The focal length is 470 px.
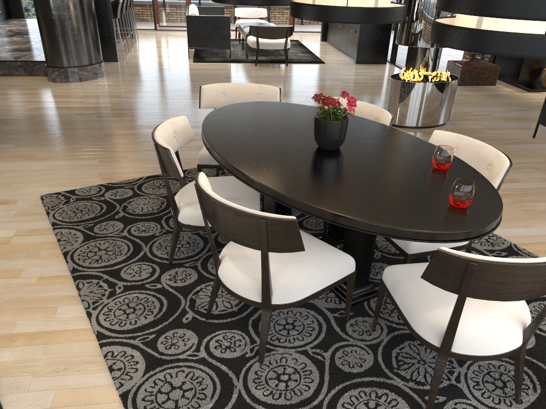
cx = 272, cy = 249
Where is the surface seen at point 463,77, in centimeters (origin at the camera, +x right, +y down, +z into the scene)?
(307, -278, 761)

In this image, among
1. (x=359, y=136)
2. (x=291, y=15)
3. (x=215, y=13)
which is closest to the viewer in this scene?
(x=291, y=15)

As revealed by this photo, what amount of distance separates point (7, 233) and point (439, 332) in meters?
2.83

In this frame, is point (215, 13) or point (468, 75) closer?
point (468, 75)

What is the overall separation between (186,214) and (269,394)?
1.15 m

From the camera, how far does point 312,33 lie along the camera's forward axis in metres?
12.8

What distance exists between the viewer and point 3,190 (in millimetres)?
3779

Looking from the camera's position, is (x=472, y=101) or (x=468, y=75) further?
(x=468, y=75)

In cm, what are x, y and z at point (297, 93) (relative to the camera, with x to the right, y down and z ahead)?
(35, -227, 685)

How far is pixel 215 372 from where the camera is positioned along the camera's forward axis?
216 centimetres

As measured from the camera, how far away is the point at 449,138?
9.09 ft

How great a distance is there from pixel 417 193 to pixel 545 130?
4.59 m

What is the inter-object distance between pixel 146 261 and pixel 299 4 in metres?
1.69

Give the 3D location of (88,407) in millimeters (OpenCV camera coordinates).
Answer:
(-781, 667, 1990)

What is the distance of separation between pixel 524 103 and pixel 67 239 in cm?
652

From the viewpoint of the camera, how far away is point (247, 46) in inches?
351

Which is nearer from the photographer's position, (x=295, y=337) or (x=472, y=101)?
(x=295, y=337)

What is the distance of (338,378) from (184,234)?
157cm

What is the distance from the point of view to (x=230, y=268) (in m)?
2.22

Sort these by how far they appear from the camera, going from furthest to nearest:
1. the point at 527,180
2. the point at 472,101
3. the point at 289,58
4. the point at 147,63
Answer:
the point at 289,58, the point at 147,63, the point at 472,101, the point at 527,180

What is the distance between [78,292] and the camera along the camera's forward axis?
266cm

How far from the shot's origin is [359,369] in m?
2.21

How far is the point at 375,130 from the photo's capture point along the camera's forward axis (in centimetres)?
289
